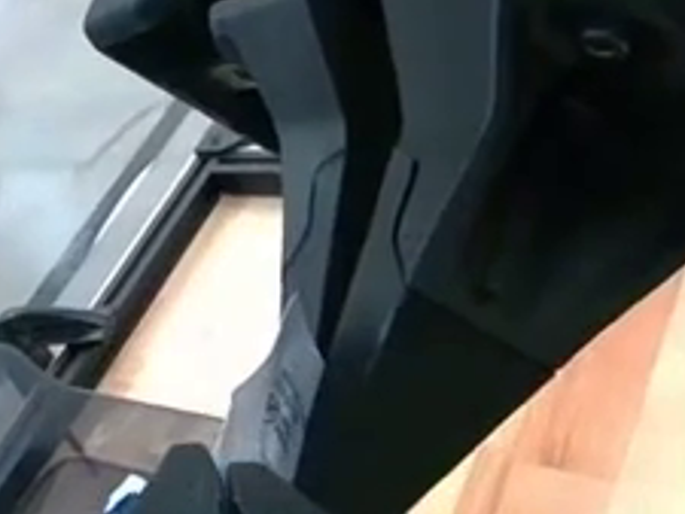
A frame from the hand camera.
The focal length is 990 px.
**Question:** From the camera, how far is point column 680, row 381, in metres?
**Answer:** 0.432 metres

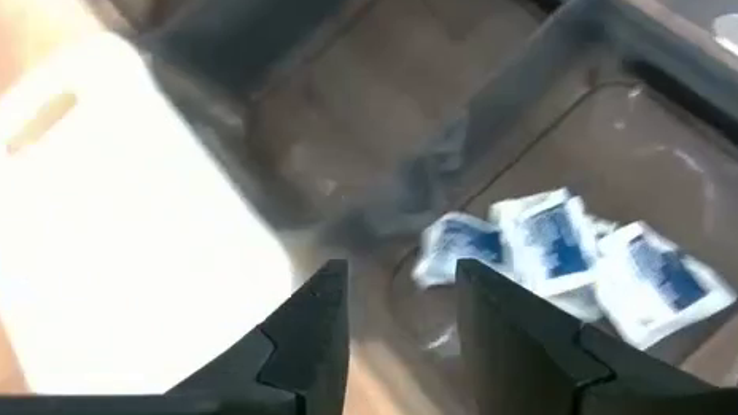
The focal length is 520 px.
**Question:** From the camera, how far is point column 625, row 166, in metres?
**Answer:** 0.256 metres

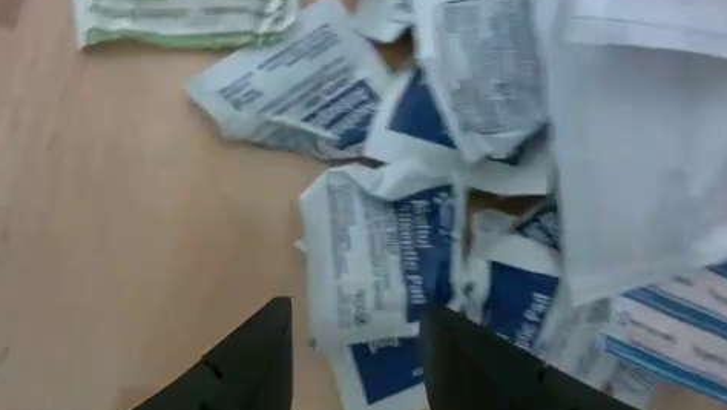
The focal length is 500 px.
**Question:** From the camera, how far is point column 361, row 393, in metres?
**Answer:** 0.130 metres

